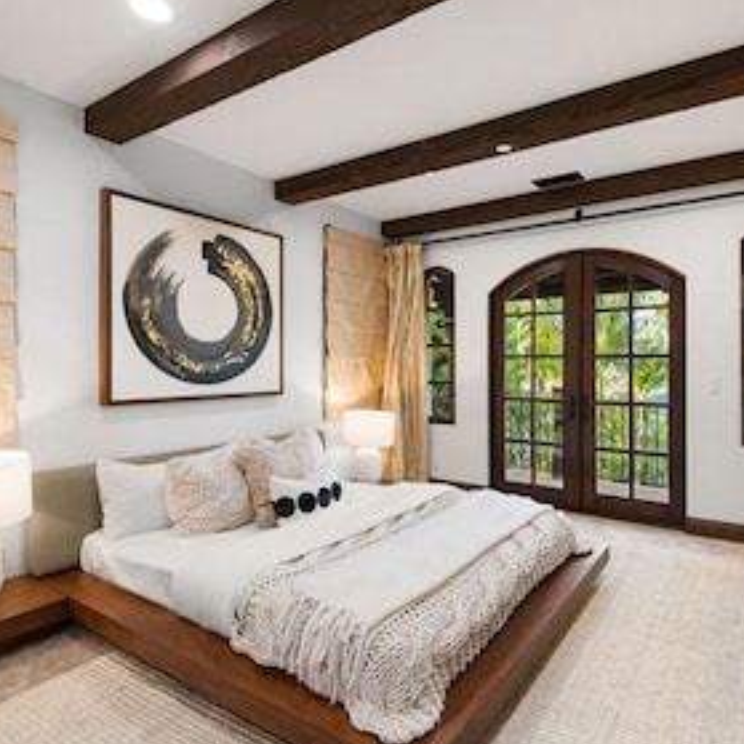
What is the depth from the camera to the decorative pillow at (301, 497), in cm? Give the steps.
Opposite edges: (268, 499), (342, 495)
Real size across the line of sight ≈ 37.5 cm
Size in pixels = √((342 - 268)² + (499 - 495)²) = 74 px
Focal length ≈ 570 px
Depth = focal length · real size / size in pixels = 570 · 37.5 / 74 = 288.9 cm
